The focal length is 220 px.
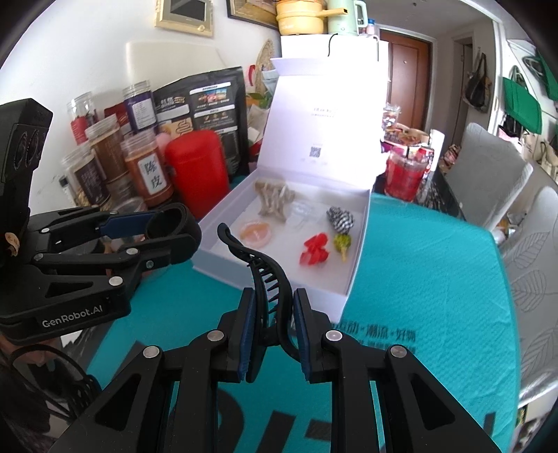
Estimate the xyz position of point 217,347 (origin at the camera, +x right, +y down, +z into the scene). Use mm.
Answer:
(-21, 40, 68)

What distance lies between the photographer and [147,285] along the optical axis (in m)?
0.287

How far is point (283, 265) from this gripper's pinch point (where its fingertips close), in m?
0.171

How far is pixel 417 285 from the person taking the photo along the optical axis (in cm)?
25.3

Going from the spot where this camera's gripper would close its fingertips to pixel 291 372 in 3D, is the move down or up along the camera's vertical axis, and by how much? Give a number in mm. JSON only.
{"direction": "down", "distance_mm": 107}

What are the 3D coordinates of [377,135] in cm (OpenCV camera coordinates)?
(18.0, -17.8, 31.2)

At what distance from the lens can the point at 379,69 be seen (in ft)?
0.855

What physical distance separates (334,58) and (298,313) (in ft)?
1.360

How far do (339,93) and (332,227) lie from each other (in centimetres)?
25.7

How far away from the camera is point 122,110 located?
307 mm

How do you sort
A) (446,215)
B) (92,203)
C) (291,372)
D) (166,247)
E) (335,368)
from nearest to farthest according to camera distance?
(335,368) < (166,247) < (291,372) < (92,203) < (446,215)

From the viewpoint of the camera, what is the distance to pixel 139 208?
9.73 inches

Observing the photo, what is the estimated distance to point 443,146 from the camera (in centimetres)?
212.4

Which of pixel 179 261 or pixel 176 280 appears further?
pixel 176 280

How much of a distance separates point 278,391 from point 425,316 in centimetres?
20.7

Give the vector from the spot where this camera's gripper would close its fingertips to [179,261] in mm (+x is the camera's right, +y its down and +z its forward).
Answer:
(-65, -20, 6)

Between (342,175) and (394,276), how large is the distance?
7.44 inches

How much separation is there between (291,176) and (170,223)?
0.901 ft

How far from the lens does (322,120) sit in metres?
0.346

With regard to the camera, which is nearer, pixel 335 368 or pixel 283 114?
pixel 335 368

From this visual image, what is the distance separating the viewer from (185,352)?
6.8 cm

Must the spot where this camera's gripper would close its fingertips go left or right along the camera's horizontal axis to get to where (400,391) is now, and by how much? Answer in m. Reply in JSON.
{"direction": "right", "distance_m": 0.036}

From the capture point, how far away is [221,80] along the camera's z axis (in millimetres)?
346

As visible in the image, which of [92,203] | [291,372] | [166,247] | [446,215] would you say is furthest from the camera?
[446,215]

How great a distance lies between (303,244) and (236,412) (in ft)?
0.818

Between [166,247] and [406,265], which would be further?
[406,265]

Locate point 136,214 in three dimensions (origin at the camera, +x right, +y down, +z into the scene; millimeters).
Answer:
(-107, -18, 141)
